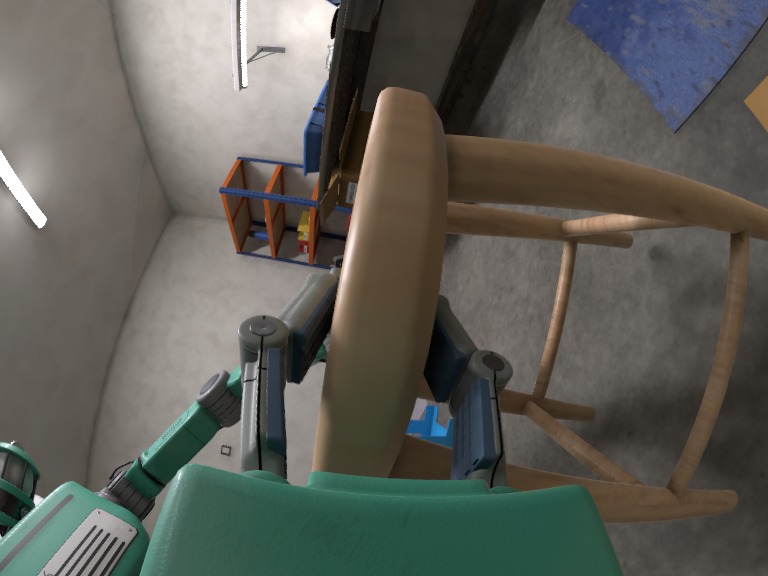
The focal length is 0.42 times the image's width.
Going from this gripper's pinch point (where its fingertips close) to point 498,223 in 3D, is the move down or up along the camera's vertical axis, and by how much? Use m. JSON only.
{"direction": "up", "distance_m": 0.083}

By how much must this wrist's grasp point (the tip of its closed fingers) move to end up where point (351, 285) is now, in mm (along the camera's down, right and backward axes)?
(-13, -6, 35)

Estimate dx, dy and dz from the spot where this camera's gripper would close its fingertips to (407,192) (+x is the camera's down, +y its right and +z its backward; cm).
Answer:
(-4.2, 1.1, 2.9)

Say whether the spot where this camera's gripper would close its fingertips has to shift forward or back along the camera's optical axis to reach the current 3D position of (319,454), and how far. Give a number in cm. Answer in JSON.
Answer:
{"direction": "back", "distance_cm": 2.4}

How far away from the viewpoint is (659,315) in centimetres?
40.4

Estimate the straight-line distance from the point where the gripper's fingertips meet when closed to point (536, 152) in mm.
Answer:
112

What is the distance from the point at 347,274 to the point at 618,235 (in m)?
0.501

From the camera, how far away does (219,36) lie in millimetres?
1462

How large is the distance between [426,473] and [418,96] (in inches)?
7.42

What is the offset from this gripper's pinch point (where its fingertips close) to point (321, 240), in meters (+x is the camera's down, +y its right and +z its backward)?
(-0.511, -0.653, -3.183)

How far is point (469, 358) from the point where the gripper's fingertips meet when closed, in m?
0.042

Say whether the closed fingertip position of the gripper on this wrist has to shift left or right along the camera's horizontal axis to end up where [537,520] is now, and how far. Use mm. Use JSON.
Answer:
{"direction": "right", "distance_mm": 28}

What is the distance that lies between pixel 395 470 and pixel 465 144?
0.165 meters

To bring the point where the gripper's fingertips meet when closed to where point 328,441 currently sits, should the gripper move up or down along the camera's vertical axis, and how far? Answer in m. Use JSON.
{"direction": "down", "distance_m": 0.039}

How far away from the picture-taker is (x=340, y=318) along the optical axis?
9.3cm

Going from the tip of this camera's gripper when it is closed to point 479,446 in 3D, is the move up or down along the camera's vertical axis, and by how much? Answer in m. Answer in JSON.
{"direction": "down", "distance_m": 0.026}

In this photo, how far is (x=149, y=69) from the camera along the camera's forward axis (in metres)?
1.574

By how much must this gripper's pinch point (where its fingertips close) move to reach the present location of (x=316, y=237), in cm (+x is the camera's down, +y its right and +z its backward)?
(-53.5, -69.4, -312.2)

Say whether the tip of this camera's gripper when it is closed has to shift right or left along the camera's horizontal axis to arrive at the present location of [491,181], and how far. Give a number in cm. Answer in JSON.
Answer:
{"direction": "right", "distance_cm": 5.4}

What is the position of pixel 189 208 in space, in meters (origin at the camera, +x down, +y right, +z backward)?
(-0.874, -2.139, -3.019)
